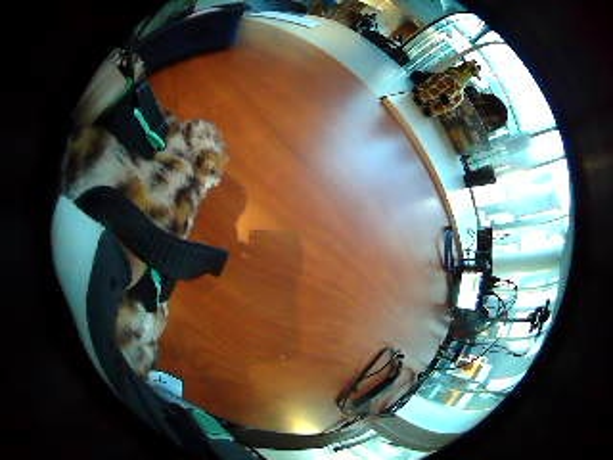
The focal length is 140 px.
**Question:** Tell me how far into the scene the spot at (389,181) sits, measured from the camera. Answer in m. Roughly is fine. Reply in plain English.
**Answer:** Roughly 0.20 meters from the viewpoint.

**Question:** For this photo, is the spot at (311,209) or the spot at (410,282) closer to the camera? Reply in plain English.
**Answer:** That would be the spot at (311,209).

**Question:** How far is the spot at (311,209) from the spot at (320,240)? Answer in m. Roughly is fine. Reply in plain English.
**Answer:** About 0.03 meters, straight-line.

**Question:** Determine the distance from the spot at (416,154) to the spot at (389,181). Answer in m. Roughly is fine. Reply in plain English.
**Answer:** Looks like 0.16 meters.

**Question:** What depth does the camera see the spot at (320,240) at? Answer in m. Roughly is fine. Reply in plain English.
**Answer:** 0.15 meters.

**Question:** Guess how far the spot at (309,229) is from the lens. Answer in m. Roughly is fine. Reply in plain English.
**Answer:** Approximately 0.14 meters.

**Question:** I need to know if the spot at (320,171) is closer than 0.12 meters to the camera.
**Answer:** no

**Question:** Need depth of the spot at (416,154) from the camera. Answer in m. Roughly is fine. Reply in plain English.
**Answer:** 0.27 meters or so.

